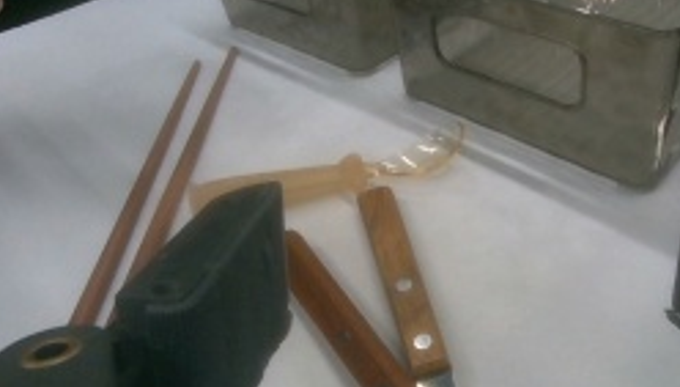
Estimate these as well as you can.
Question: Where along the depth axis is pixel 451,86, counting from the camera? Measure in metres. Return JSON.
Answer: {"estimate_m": 0.299}

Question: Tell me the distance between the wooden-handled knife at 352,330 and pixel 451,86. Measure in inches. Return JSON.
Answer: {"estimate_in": 5.9}

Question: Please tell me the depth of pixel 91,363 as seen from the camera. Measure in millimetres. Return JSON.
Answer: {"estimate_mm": 67}

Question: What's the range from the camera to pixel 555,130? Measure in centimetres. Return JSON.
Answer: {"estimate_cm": 25.9}

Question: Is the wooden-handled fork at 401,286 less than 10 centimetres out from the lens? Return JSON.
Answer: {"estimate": false}

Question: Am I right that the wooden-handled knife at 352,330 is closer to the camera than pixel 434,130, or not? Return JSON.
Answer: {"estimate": true}

